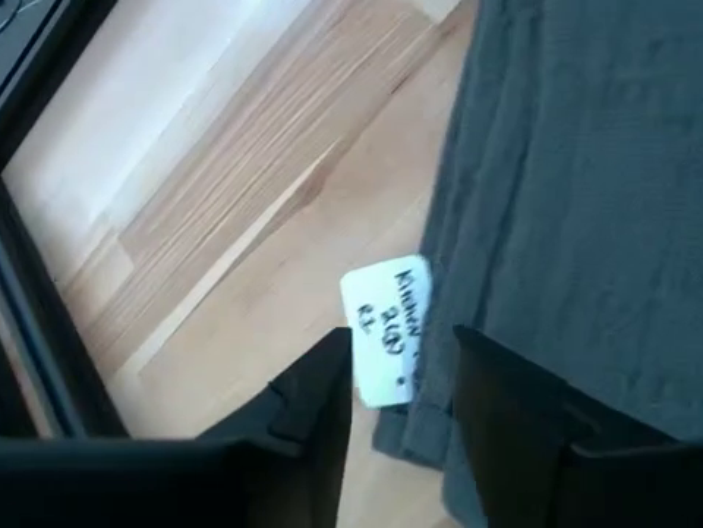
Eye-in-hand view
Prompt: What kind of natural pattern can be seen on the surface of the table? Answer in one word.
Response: Woodgrain

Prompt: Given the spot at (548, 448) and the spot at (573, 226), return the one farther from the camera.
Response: spot at (573, 226)

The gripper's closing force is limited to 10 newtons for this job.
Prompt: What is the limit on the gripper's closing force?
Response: The closing force is limited to 10 newtons.

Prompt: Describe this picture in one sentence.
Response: A robot gripper is held over a wooden surface where a small white tag with handwriting sits against a folded dark grey-green cloth.

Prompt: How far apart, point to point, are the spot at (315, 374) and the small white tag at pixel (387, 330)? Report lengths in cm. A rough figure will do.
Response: 10

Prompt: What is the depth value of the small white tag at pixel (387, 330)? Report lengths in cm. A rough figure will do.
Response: 17

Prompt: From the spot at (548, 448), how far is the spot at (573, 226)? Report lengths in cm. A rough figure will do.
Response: 11

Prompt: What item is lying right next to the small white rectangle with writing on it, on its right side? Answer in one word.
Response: Cloth

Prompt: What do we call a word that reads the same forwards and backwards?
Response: A word that reads the same both ways is called a palindrome.

